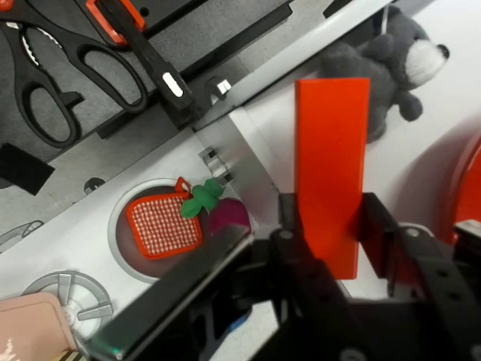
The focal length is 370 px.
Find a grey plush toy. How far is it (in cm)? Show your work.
Pixel: (399, 59)
Opposite edges: (369, 41), (421, 114)
Span in the image = √((421 - 369)² + (114 - 41)²) = 90 px
Physical span ≈ 4.2 cm
Distance from the camera = focal length × physical span / span in the image = 370 × 4.2 / 90 = 17.3 cm
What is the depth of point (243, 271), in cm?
11.6
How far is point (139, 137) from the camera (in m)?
0.96
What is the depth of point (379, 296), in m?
0.22
